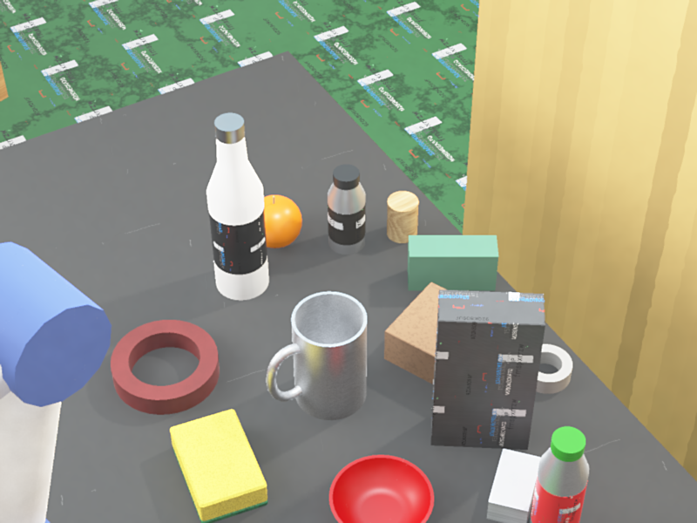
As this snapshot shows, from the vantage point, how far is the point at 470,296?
1.269 m

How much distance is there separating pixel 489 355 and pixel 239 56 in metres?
1.926

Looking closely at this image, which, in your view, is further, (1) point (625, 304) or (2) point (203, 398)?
(1) point (625, 304)

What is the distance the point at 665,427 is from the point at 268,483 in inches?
33.54

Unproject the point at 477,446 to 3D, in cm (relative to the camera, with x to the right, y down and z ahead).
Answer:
(13.0, 18.8, 137.3)

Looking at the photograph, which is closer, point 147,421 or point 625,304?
point 147,421

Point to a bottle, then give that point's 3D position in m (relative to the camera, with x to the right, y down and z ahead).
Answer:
[561,479], at (0.192, 0.197, 1.222)

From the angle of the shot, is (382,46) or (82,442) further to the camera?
(382,46)

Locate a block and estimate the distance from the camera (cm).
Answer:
[513, 487], 130.6 cm

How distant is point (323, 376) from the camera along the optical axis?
135.4 cm

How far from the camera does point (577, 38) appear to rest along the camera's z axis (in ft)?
6.017

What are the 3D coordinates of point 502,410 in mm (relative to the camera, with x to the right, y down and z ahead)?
(151, 146, 1331)

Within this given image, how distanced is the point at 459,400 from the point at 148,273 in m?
0.429

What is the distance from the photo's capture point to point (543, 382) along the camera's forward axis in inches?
55.67

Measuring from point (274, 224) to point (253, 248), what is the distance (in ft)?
0.247

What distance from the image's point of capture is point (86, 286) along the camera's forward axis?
5.063ft

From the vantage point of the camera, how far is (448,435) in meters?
1.363

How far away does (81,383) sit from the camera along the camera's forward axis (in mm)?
960

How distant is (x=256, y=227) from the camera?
1.462 metres
